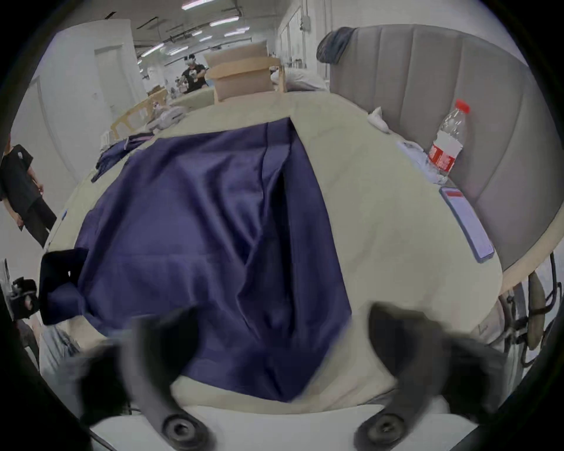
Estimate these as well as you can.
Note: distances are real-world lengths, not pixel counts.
The estimated distance from point [275, 99] to point [249, 158] is 622mm.
Going straight from point [340, 321] to point [324, 250] covers 74mm.
The distance between the lens and point [275, 99] is 628mm.
Subtracting the depth of point [340, 321] from that of point [197, 242] gives 48mm.
Seen from the camera, point [171, 255] lies at a depth of 174mm.
Looking through the camera, point [249, 158] is about 237mm away.
Point [324, 250] lies at roughly 170mm from the camera.
Looking through the camera, point [406, 298] is about 136mm away.
